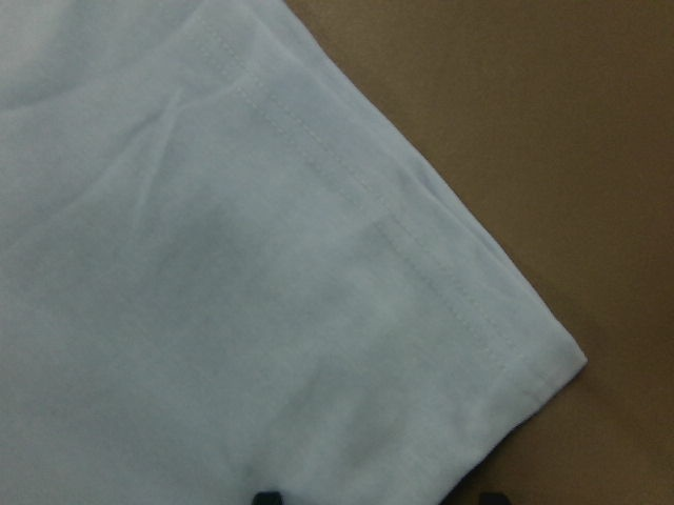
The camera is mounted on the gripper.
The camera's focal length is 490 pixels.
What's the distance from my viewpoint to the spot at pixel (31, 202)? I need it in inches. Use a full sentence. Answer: Relative to the camera, the spot at pixel (31, 202) sits at a depth of 6.0 in.
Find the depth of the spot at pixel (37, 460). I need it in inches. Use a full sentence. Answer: Relative to the camera, the spot at pixel (37, 460) sits at a depth of 5.7 in.
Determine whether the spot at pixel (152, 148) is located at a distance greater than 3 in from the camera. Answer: Yes.
